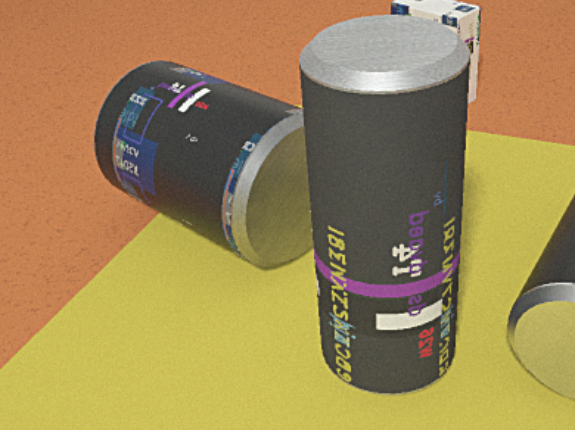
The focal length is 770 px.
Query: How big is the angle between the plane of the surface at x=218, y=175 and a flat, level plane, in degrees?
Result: 57°
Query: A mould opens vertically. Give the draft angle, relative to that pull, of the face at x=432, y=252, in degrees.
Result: 0°
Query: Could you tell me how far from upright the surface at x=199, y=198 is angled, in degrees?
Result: 12°
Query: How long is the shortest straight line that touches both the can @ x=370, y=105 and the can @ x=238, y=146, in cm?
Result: 4.0 centimetres
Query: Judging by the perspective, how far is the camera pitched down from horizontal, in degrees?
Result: 35°
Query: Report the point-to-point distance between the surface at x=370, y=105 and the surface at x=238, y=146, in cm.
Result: 11.2 centimetres
